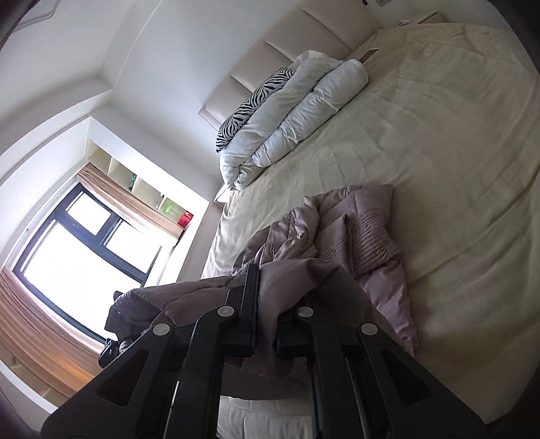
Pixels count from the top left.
What's the distance to the jacket at <367, 236> from the camera position?
=> The image puts the jacket at <367, 236> at a depth of 12.3 inches.
Measured from the camera, is the point at <327, 215> farther than the point at <334, 119>?
=> nope
Please tell me the depth of the point at <239, 345> as seen from the camera.
=> The z-distance from the camera to the point at <239, 345> is 2.5 inches.
